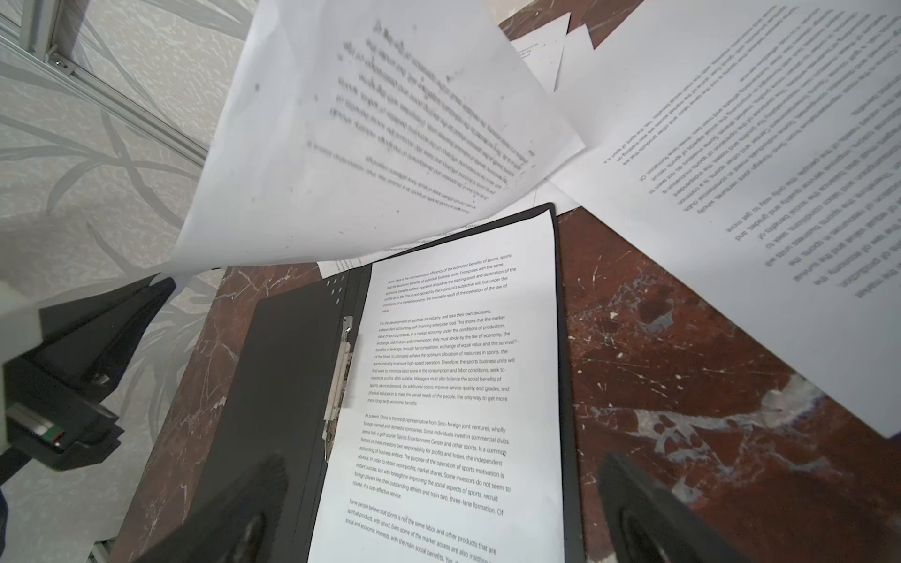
- In what sideways direction, relative to this photo, does the metal spine clip have to be moved to line up with the gripper?
= right
- Assess: does a 30 cm forward motion of the gripper take the fingertips past the metal spine clip? Return a boolean.
= true
